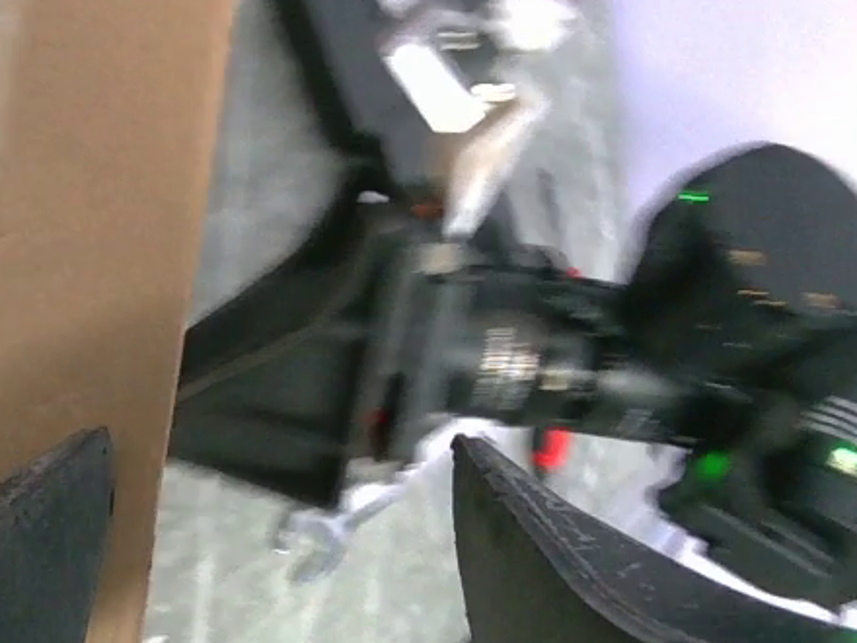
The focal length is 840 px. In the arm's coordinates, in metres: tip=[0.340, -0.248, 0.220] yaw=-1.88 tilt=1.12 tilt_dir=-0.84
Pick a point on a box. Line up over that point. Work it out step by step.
Box: at (39, 170)
Spot straight below the gripper: (167, 434)
Gap right in the picture ≈ -0.022 m
Gap up in the picture ≈ 0.053 m
Picture right, in the arm's axes = (cos(yaw), sin(yaw)) = (cos(-1.88), sin(-1.88)) = (-0.304, -0.953)
Picture up, in the arm's axes = (-sin(yaw), cos(yaw)) = (0.953, -0.304)
Move = gap right * picture right + gap up * picture up = -0.022 * (-0.304, -0.953) + 0.053 * (0.953, -0.304) = (0.057, 0.005) m
Goal = tip + move = (0.340, -0.248) + (0.057, 0.005) = (0.397, -0.243) m
Distance to move = sqrt(0.057^2 + 0.005^2) = 0.057 m
Already lined up (within 0.02 m)? 0.057 >= 0.02, so no
